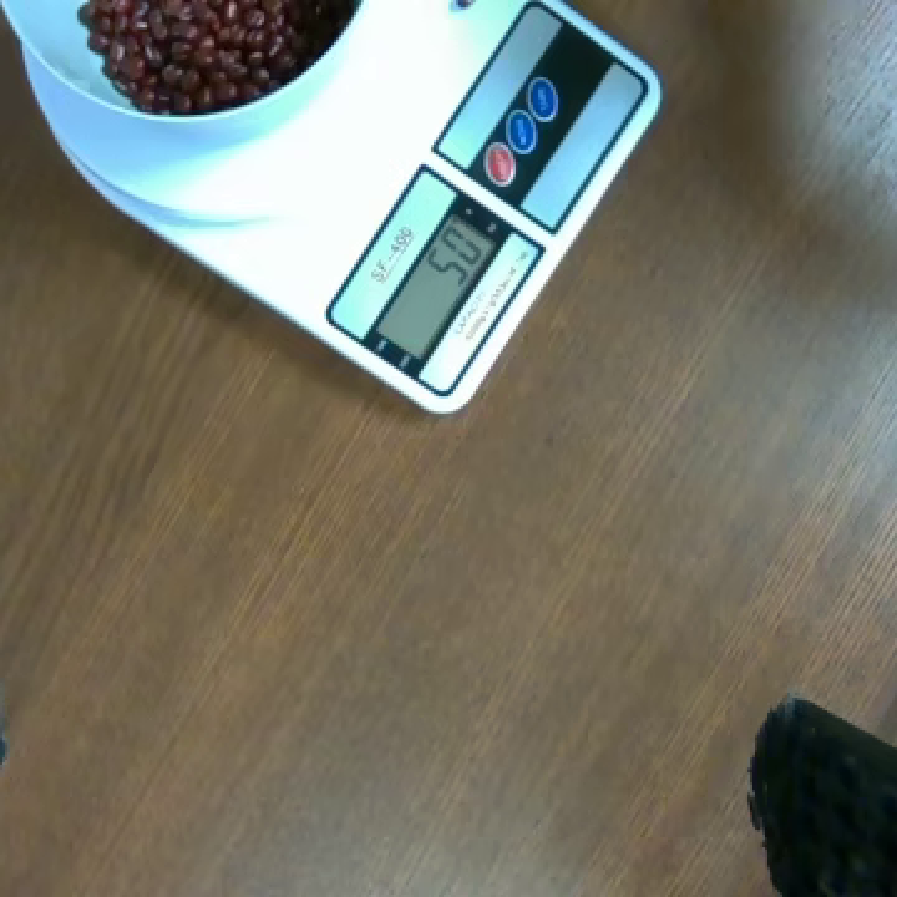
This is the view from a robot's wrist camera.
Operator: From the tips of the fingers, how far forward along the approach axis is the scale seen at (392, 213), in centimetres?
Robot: 23.3 centimetres
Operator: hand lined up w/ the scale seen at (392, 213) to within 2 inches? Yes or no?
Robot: Yes
